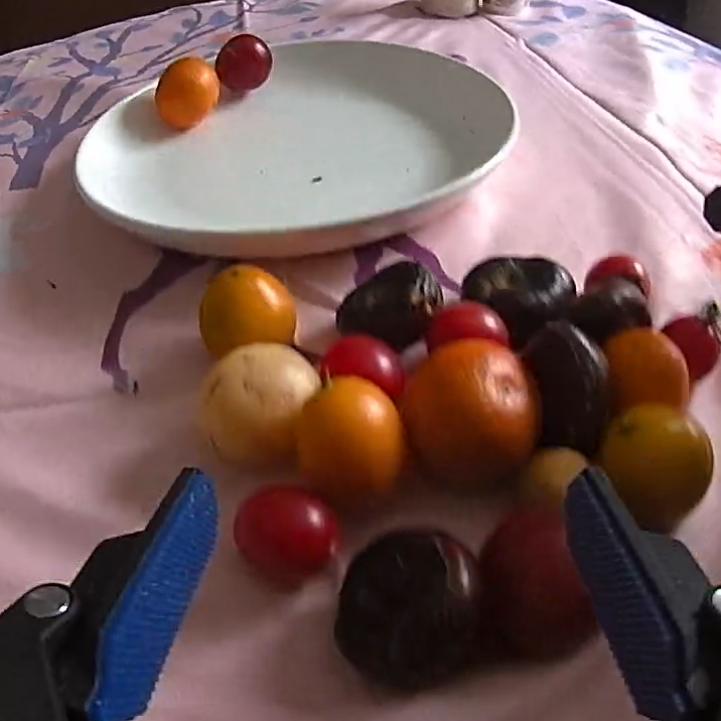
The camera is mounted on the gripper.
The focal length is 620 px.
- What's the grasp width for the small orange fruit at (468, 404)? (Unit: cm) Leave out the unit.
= 4.1
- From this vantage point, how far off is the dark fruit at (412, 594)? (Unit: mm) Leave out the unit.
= 136
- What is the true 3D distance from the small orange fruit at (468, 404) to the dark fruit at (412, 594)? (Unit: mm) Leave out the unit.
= 61
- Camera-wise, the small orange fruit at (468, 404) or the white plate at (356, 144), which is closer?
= small orange fruit
